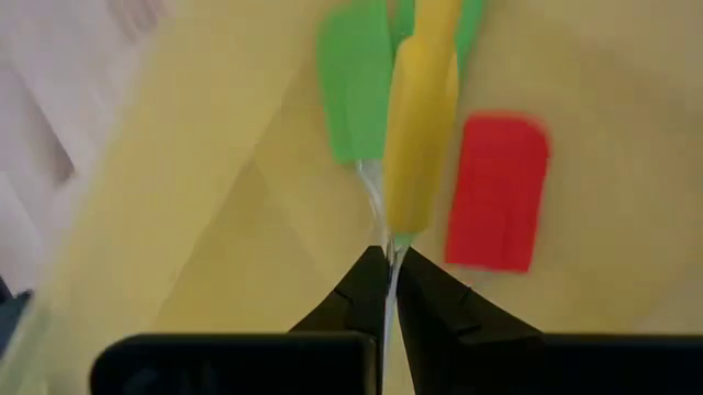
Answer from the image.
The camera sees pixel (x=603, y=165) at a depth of 13.0 cm.
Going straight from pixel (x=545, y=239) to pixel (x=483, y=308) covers 9.0 cm.
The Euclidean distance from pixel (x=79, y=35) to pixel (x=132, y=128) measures 5.4 cm.
